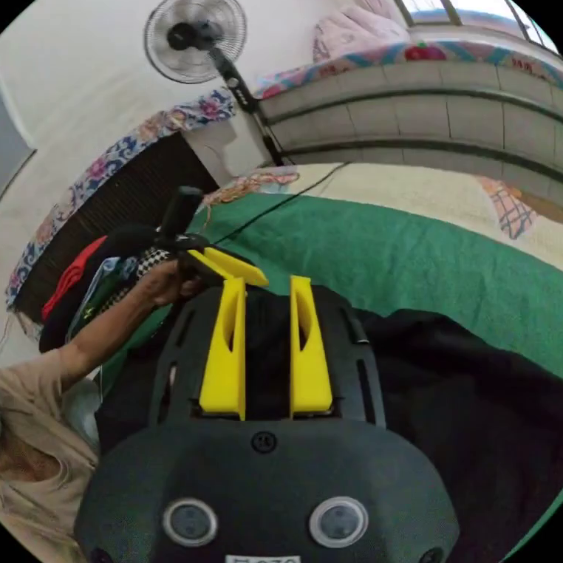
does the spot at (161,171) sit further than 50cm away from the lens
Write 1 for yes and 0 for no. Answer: 1
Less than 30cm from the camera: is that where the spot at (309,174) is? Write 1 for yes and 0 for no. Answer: 0
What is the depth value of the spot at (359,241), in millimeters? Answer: 373mm
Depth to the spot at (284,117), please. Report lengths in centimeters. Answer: 110.3cm
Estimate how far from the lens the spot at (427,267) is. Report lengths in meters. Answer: 0.275m
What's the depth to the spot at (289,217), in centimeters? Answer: 52.8cm
